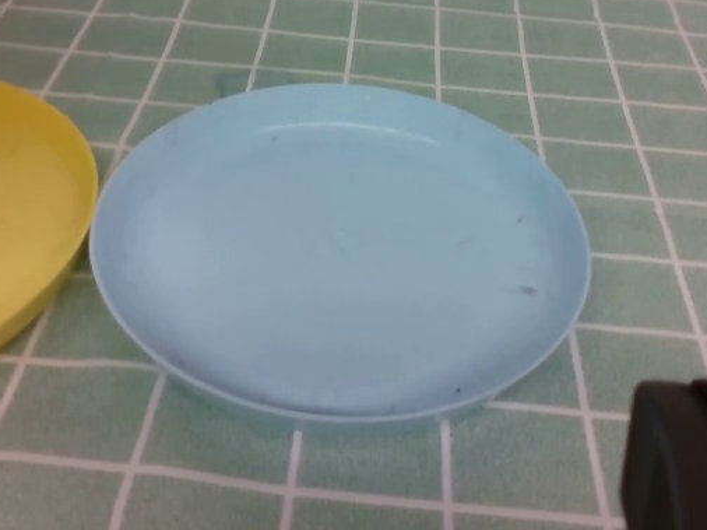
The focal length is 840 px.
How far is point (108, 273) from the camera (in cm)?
30.6
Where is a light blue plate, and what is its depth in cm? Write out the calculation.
Location: (340, 249)
Edge pixels: (90, 252), (588, 252)
Size in the image = 588 - 90 = 498 px
Physical size ~ 19.0 cm
Distance = focal length * physical size / size in the image = 840 * 19.0 / 498 = 32.0 cm
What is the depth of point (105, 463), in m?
0.265
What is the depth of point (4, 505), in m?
0.253
